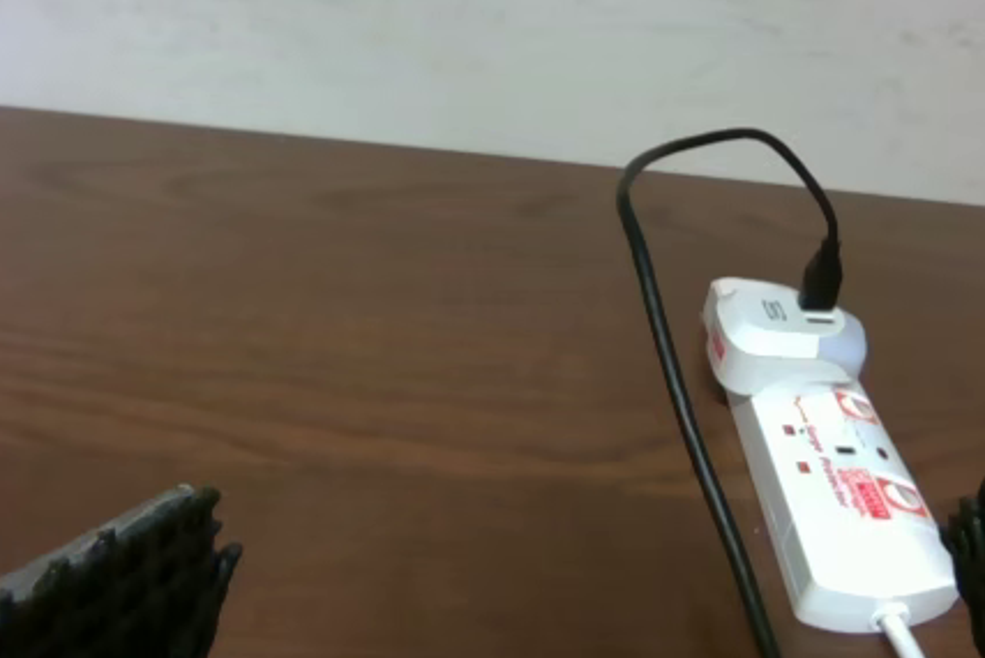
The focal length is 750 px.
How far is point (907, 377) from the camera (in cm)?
40.4
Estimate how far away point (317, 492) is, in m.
0.297
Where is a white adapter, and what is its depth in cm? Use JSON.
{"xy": [852, 529], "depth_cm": 27.5}
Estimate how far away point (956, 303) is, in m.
0.477
